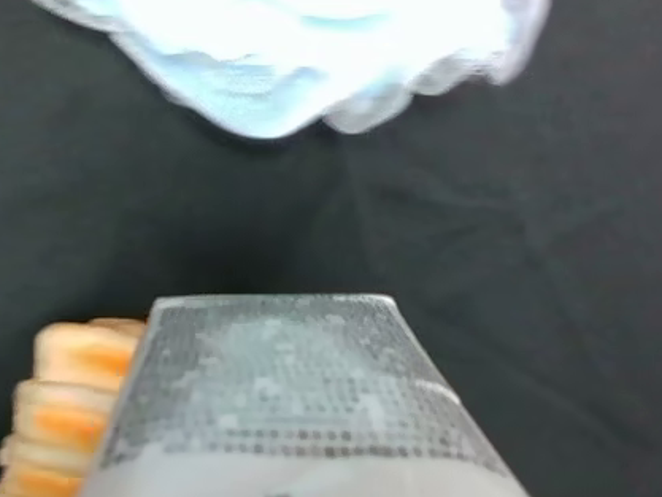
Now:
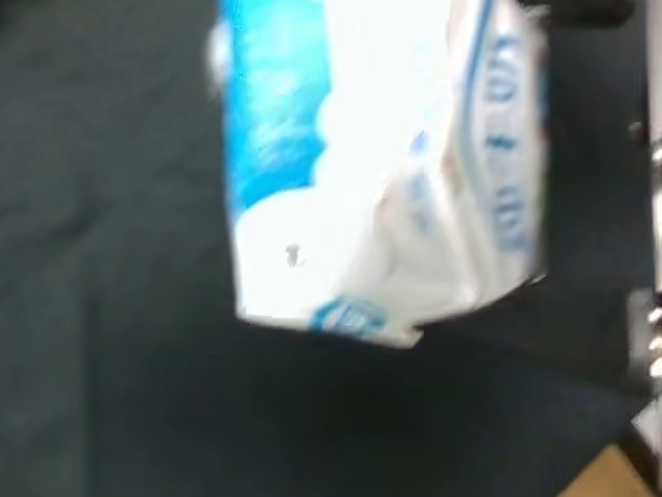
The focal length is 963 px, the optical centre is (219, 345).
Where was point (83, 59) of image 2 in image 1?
[446, 190]
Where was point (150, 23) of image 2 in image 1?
[510, 173]
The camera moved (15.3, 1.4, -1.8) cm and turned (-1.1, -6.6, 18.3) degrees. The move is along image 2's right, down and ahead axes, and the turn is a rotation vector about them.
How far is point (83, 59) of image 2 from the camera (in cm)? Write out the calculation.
Same point in image 1: (446, 190)
Lens distortion: small
With the camera's turn undone = (446, 190) rotated by (1.1, 6.6, -18.3) degrees = (500, 82)
Parallax in x = 500 - 83 = 417 px
Pixels from centre = 500 - 219 = 281 px
Depth = (focal length * move right - pixels from centre * move ahead) / parallax = (963 * 15.3 - 281 * (-1.8)) / 417 = (14733.9 - (-505.8)) / 417 = 15239.7 / 417 = 36.5 cm
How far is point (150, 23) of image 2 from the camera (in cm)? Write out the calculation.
Same point in image 1: (510, 173)
Lens distortion: small
With the camera's turn undone = (510, 173) rotated by (1.1, 6.6, -18.3) degrees = (559, 43)
Parallax in x = 559 - 150 = 409 px
Pixels from centre = 559 - 219 = 340 px
Depth = (focal length * move right - pixels from centre * move ahead) / parallax = (963 * 15.3 - 340 * (-1.8)) / 409 = (14733.9 - (-612)) / 409 = 15345.9 / 409 = 37.5 cm
